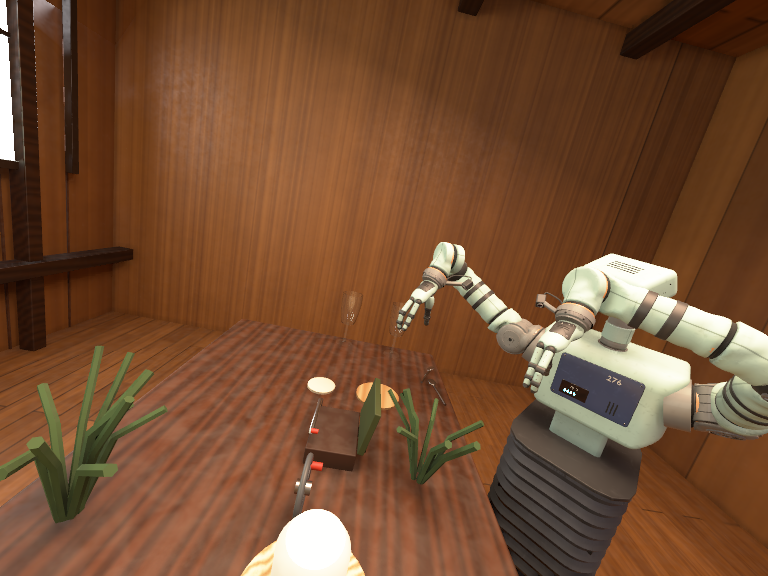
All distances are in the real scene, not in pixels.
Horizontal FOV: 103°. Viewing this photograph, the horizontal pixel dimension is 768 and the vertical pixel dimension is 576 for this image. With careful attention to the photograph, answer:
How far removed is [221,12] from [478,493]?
351.4 centimetres

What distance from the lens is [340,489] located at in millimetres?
740

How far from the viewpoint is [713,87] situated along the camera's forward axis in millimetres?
2640

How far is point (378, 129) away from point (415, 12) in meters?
0.907

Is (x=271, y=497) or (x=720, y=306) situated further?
(x=720, y=306)

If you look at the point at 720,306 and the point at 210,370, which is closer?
the point at 210,370

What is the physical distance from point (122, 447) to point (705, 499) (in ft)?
11.137

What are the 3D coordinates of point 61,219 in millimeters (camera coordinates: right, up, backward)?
(-2427, 516, -2329)

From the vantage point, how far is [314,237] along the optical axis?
2862 mm

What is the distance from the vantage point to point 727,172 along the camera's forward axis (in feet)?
8.150

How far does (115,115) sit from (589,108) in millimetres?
4017

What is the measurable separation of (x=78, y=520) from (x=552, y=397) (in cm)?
111.0

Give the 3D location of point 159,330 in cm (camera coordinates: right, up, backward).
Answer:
(-204.7, -38.8, -282.1)

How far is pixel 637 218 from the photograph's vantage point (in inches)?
113.55

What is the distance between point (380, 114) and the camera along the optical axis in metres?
2.634

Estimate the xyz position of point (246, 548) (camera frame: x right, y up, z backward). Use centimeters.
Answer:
(-25.7, -48.6, -57.8)

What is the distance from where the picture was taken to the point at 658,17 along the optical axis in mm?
2233

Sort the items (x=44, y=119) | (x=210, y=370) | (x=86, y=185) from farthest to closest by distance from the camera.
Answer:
(x=86, y=185)
(x=44, y=119)
(x=210, y=370)

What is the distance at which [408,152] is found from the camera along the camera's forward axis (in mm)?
2708

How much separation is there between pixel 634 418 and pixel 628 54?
3.166 metres

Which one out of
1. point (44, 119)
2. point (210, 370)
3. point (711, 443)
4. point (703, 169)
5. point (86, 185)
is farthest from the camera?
point (703, 169)

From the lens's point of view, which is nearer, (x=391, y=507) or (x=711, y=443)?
(x=391, y=507)

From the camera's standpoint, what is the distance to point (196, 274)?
9.575 feet
